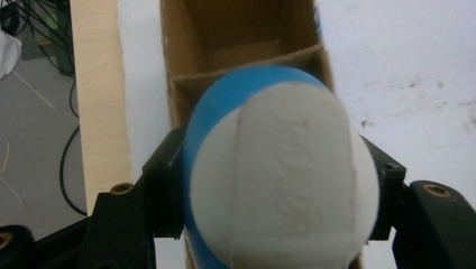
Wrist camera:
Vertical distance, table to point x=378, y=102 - 0.0 in
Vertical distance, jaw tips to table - 7.9 in
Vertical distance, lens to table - 12.4 in
